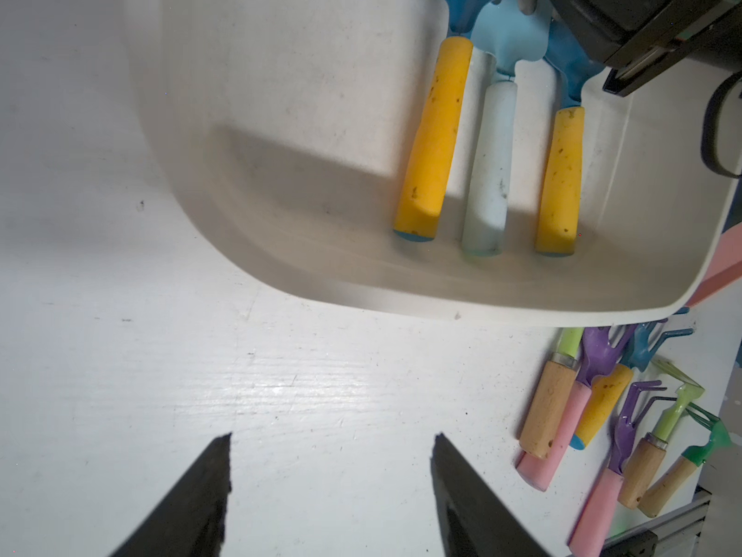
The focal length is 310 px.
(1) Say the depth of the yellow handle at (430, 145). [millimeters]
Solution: 176mm
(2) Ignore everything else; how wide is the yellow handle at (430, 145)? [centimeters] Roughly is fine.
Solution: 2cm
